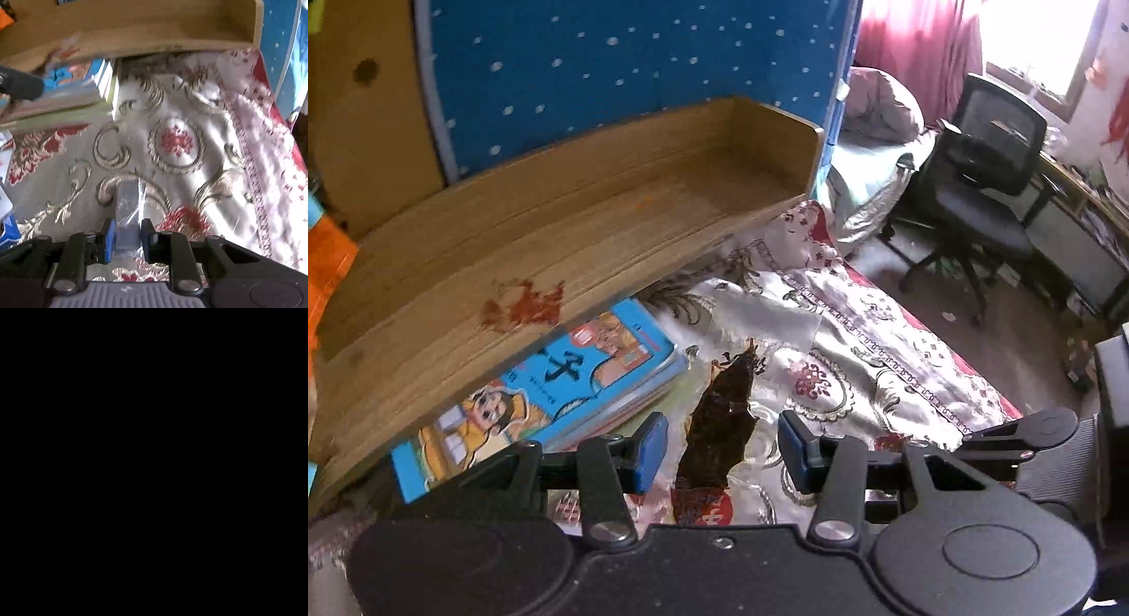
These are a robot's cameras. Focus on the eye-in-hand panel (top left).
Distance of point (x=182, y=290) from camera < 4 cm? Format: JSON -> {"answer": false}
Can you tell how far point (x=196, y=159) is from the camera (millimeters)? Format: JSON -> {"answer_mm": 218}
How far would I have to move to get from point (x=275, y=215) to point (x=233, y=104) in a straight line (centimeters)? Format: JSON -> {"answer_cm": 15.3}
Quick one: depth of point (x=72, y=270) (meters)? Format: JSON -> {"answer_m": 0.057}
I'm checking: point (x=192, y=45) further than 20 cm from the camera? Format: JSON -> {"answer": true}
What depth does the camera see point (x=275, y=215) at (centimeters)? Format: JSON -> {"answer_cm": 16.9}
